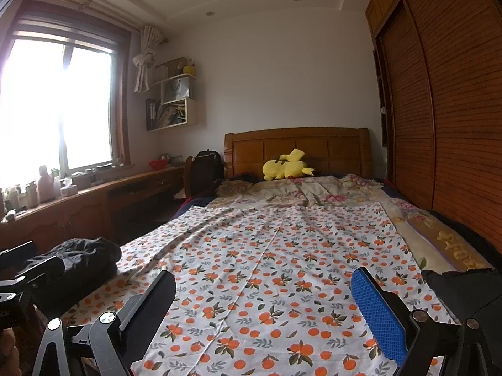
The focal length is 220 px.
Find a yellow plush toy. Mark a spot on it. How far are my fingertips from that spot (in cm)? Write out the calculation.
Where the fingertips would meet: pixel (266, 269), depth ~ 12.9 cm
Yellow plush toy: pixel (290, 165), depth ~ 193.5 cm
Ahead = object depth - fingertip depth = 193.5 - 12.9 = 180.6 cm
Right of the fingertips ~ 23.3 cm
Down from the fingertips ~ -42.7 cm
Straight-line distance = sqrt(ahead**2 + right**2 + down**2) = sqrt(180.6**2 + 23.3**2 + (-42.7)**2) = 187.0 cm
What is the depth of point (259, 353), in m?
0.338
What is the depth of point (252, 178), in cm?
203.6
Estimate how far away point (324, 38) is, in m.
1.763
